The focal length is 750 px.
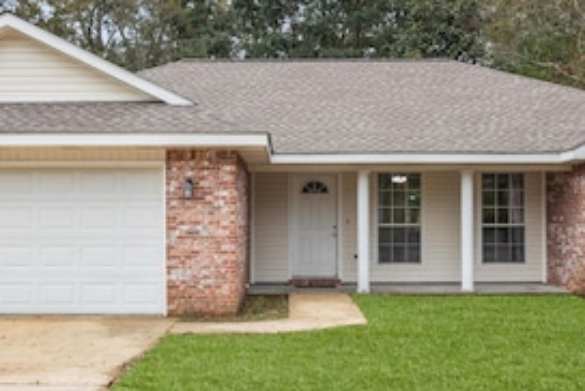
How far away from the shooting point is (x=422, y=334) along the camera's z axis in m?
8.77

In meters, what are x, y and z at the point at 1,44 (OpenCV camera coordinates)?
(-4.55, -2.36, 11.65)

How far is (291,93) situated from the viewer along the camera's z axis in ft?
52.7

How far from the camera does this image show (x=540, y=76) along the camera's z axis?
26620mm

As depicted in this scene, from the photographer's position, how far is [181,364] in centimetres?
716

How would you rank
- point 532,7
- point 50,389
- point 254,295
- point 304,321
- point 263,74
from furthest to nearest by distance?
1. point 532,7
2. point 263,74
3. point 254,295
4. point 304,321
5. point 50,389

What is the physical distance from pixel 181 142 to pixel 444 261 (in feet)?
21.2

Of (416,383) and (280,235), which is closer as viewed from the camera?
(416,383)

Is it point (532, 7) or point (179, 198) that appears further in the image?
point (532, 7)

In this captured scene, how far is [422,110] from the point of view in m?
14.8

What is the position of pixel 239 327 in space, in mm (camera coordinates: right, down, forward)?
(-675, 1694, 9491)

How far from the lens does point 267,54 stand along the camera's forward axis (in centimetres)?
3283

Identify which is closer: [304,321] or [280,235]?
[304,321]

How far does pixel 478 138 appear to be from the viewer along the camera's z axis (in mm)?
12999

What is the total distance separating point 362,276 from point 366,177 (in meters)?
1.76

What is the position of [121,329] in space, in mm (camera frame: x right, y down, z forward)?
(-2196, 1728, 9498)

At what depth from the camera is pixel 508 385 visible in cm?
627

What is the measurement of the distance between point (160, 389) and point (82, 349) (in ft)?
7.79

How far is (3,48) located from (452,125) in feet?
25.6

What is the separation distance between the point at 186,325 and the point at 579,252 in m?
6.93

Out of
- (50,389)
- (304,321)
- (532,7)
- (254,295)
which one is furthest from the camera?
(532,7)

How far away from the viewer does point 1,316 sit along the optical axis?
10737 mm

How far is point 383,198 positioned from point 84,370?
8500mm
